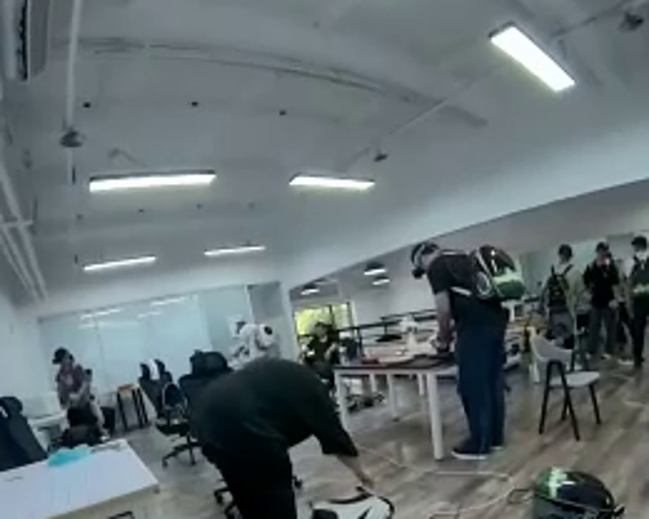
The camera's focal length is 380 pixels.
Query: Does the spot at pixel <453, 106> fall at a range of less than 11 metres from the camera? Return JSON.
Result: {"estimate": true}
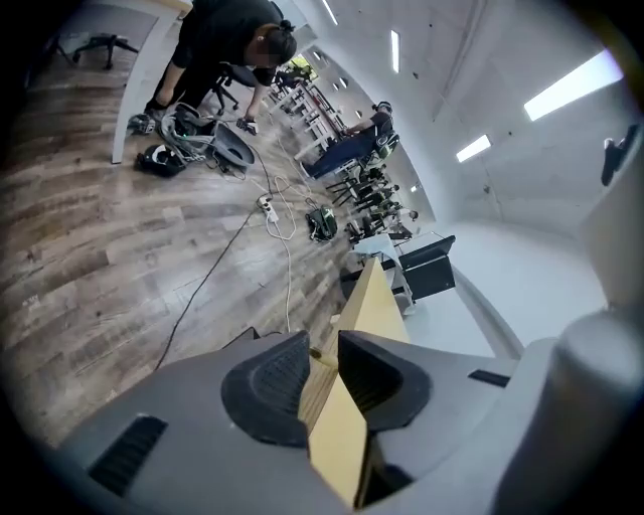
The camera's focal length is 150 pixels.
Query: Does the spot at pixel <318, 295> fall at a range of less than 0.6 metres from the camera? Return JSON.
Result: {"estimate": false}
